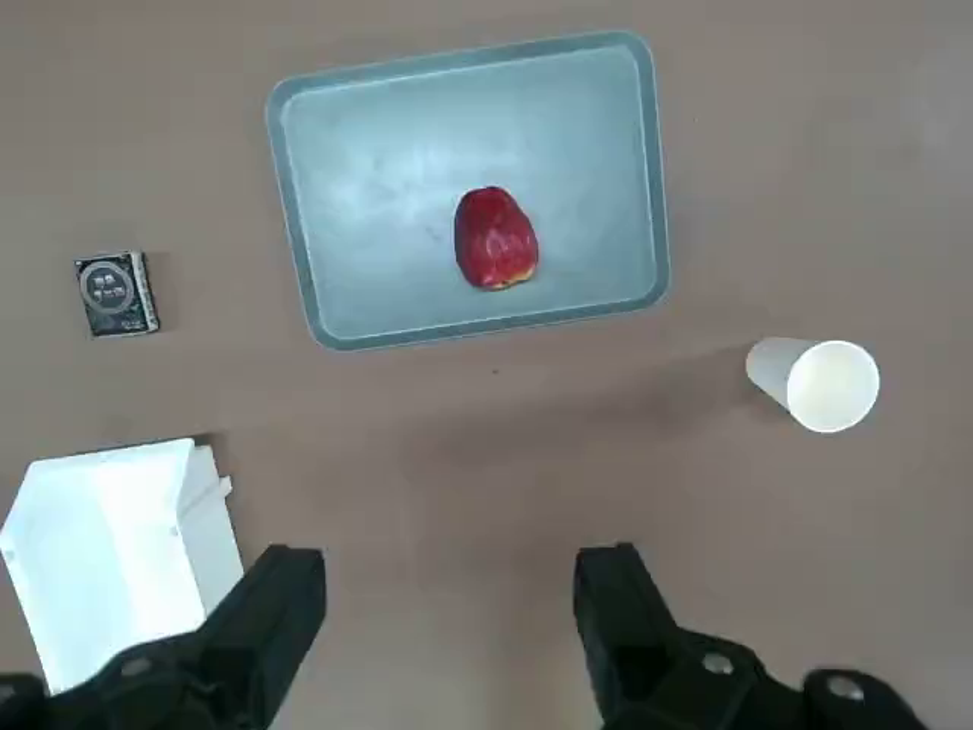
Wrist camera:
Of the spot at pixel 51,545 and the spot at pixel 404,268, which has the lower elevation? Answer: the spot at pixel 404,268
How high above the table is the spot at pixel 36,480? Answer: about 67mm
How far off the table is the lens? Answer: about 572mm
